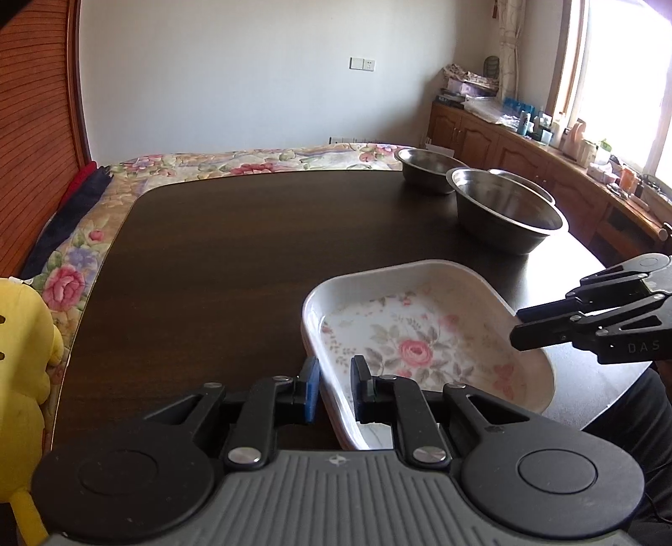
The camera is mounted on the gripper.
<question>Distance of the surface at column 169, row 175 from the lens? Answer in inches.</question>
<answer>approximately 39.1in</answer>
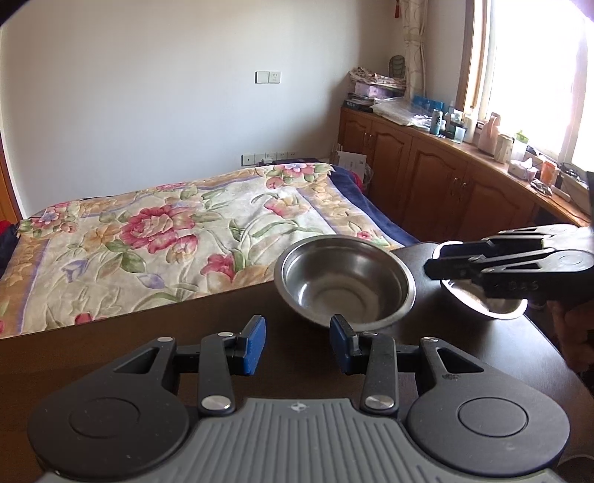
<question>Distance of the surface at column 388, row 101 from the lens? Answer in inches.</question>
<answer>approximately 59.6in</answer>
